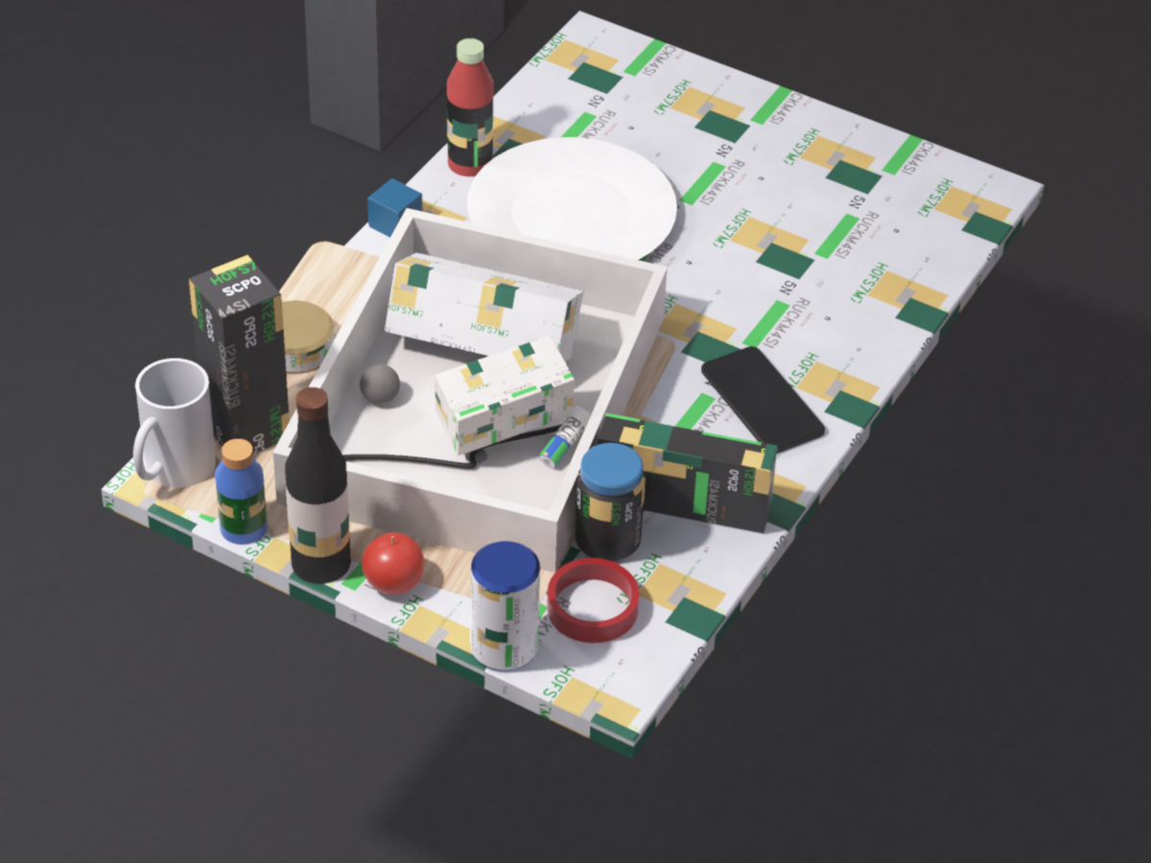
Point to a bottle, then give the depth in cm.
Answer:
[317,495], 266.3 cm

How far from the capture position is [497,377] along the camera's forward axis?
2825mm

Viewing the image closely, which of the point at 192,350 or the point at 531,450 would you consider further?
the point at 192,350

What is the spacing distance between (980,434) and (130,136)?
1.464 m

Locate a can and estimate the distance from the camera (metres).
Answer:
(505,605), 2.608 metres

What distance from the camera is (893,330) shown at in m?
3.041

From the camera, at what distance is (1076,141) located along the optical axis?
14.839 feet

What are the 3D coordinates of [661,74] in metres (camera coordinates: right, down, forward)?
(0.105, -0.435, 3.355)

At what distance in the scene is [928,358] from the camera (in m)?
4.146

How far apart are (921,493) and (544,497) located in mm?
1223

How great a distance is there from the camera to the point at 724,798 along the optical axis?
3550 millimetres

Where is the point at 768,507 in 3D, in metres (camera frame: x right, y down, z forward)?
(0.198, 0.078, 2.817)

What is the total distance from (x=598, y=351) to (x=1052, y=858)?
3.250 feet

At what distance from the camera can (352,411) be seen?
292.3cm

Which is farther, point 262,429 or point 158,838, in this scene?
point 158,838

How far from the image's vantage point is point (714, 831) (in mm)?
3512

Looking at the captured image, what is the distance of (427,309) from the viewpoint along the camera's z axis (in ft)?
9.649

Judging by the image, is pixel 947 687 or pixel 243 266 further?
pixel 947 687

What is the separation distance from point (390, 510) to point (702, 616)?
1.091 feet
